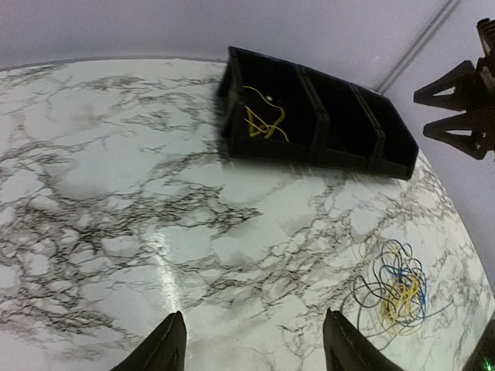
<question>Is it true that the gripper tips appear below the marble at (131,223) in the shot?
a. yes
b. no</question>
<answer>a</answer>
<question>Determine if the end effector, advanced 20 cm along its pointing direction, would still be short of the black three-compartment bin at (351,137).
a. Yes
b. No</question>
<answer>a</answer>
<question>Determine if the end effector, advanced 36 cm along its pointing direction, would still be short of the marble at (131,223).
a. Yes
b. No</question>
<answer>b</answer>
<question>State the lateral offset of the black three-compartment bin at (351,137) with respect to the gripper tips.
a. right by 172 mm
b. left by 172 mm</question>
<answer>a</answer>
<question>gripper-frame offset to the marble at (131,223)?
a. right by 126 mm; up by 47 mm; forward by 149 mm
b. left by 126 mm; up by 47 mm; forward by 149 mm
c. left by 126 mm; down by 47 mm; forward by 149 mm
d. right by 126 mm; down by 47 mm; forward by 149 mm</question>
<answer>c</answer>
